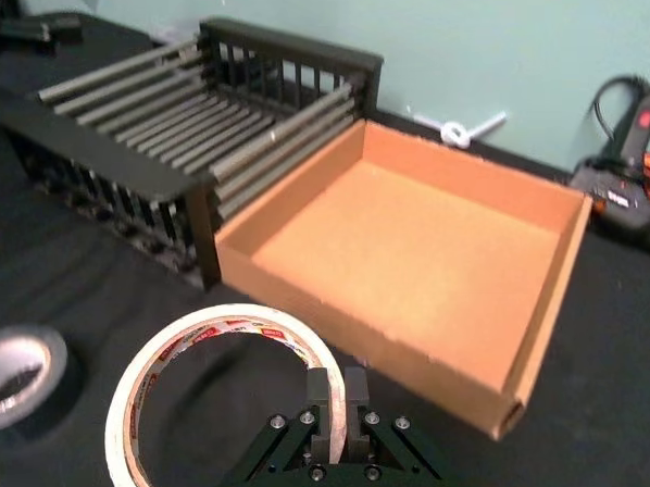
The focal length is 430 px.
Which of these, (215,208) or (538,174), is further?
(538,174)

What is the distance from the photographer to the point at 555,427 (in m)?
0.228

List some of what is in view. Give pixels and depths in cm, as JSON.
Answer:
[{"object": "white tape", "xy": [230, 319], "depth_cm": 19.0}, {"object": "brown box", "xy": [405, 253], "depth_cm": 32.4}, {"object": "black box", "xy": [102, 144], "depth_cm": 26.6}]

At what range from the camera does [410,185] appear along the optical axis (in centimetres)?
39.1

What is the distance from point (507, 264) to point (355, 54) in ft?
0.744

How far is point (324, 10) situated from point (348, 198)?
250mm

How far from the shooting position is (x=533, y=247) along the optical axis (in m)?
0.334

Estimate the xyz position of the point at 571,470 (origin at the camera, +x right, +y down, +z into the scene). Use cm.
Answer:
(12.3, 11.4, 21.2)

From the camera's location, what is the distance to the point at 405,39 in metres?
0.444

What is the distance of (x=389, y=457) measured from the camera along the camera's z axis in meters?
0.141

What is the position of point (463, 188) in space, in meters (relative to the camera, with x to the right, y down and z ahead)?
(0.121, -0.048, 0.374)

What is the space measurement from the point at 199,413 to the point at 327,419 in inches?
4.15

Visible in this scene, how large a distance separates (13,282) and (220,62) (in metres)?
0.309

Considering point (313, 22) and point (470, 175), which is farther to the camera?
point (313, 22)

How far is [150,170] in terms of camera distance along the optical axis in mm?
245

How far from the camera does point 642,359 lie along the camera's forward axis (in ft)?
0.856

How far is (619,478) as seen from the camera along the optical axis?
209 millimetres

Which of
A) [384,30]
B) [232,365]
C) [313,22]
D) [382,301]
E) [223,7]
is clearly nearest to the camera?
[232,365]
